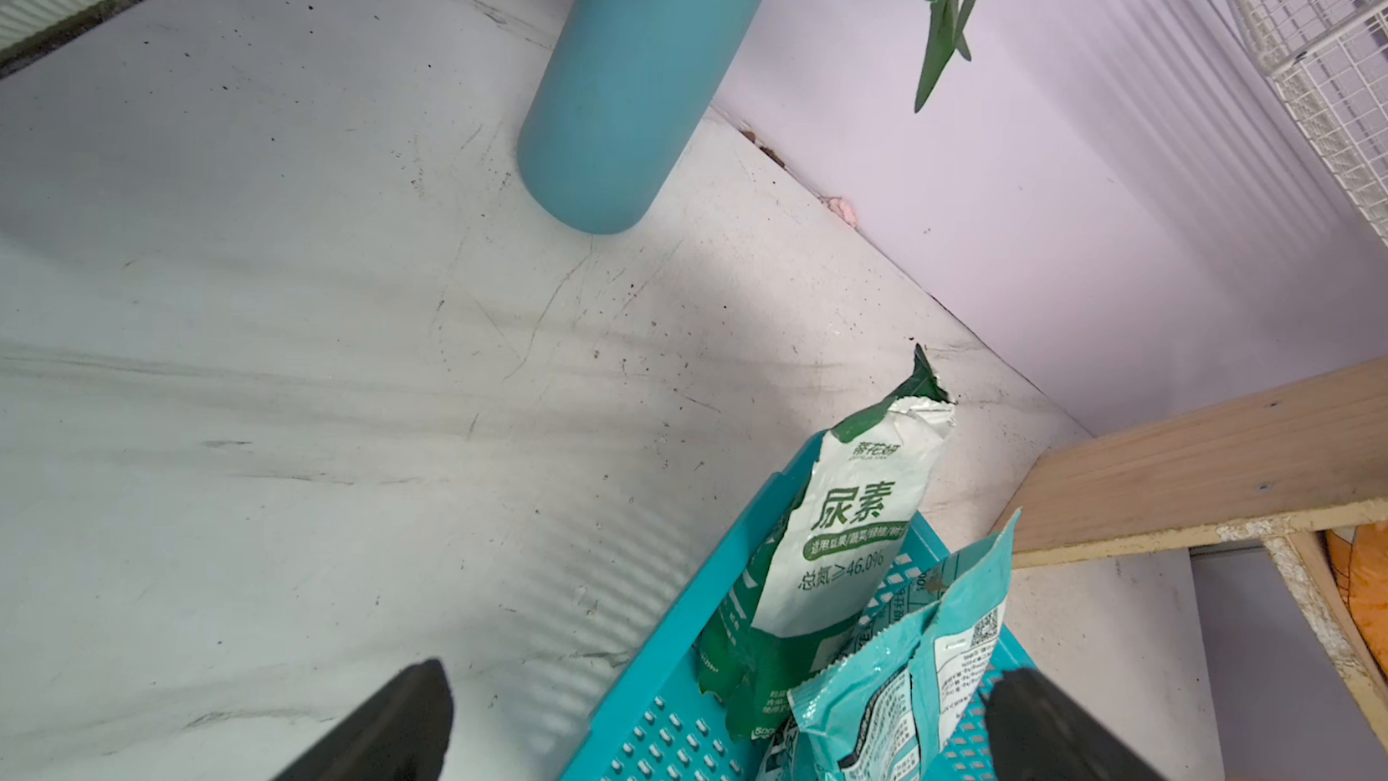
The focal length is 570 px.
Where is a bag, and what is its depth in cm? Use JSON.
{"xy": [777, 631], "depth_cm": 26.2}
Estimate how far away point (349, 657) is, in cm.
25.8
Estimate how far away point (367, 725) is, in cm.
7.6
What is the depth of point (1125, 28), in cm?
40.3
